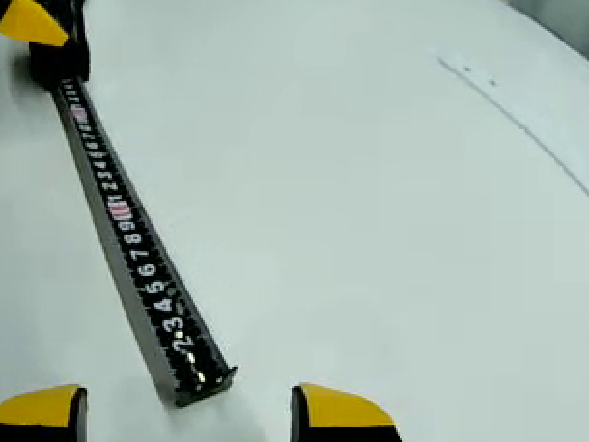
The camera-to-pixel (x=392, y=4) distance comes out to 50 cm.
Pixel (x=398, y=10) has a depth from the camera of 49 cm.
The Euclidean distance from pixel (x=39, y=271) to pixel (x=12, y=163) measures 9 cm.
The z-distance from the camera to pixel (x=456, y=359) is 18 cm.
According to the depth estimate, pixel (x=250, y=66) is 32 cm from the camera.
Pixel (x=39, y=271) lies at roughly 17 cm from the camera.
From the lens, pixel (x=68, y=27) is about 24 cm away.
